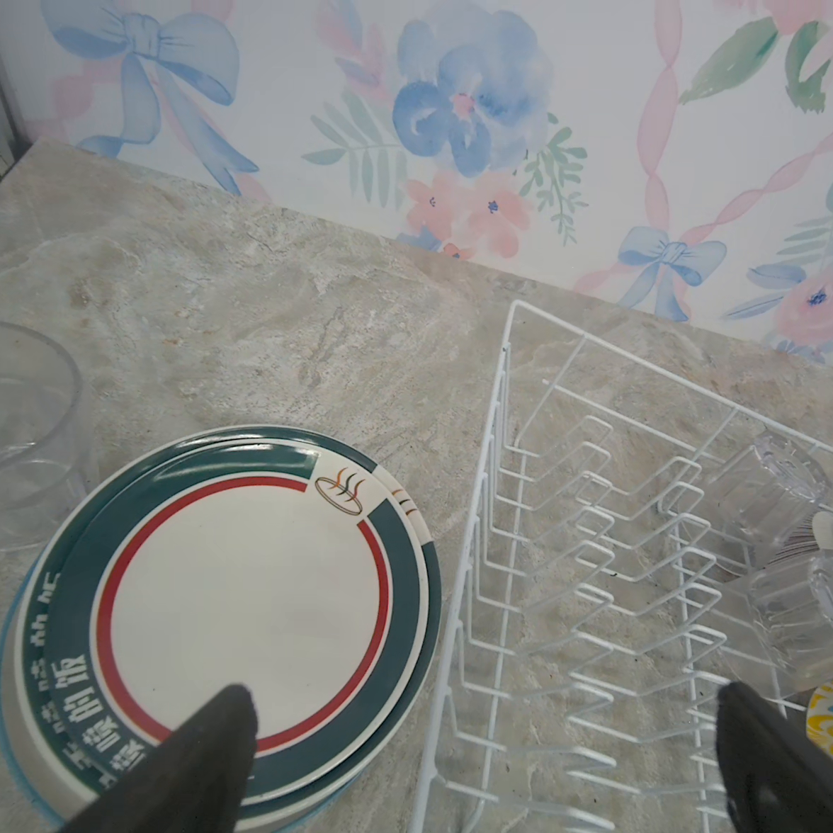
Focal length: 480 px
Compared with the jaws, is the dish rack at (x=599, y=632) on the left or the right? -> right
Looking down the gripper's axis, how far ahead of the tips is the dish rack? I need it in cm. -> 19.8
